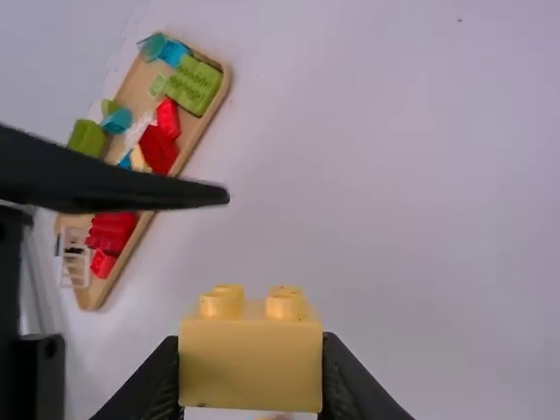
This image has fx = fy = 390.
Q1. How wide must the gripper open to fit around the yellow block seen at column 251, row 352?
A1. Approximately 3.2 cm.

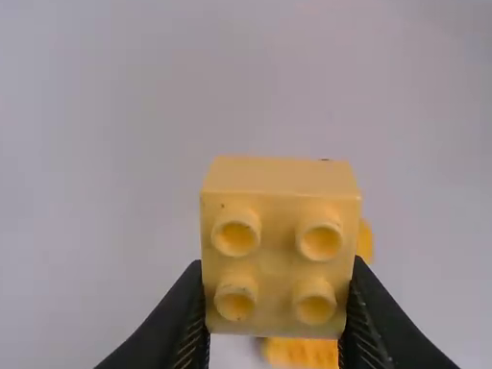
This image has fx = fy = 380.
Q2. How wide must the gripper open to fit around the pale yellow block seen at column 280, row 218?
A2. Approximately 3.3 cm.

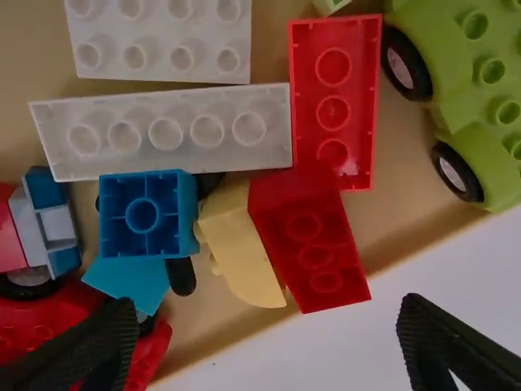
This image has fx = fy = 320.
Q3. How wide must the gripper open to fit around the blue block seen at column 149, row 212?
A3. Approximately 3.6 cm.

